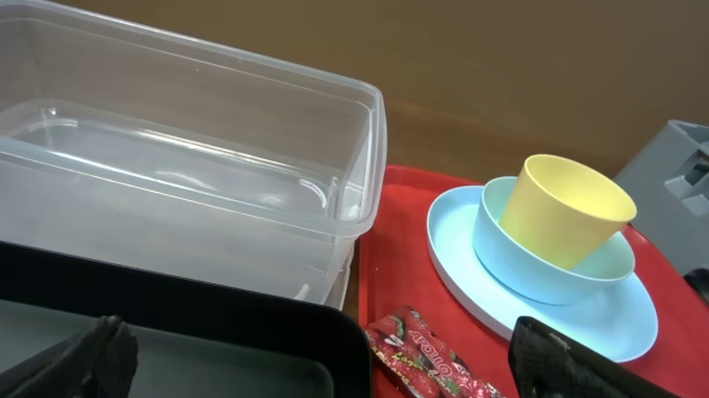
Operator: Give the lateral move that would center the gripper on the bowl seen at (555, 286). (in centimeters) Number only. Count right as positive.
Robot: +17
Operator: Give the lateral move that would center the gripper on the red printed wrapper. (in centimeters) Number only. Count right as positive.
Robot: +7
Operator: What's the approach distance from the fingertips to the bowl seen at (555, 286) in centimeters? Number only.
Robot: 16
Operator: you need to point at the red printed wrapper - up or down in your camera picture?
Robot: down
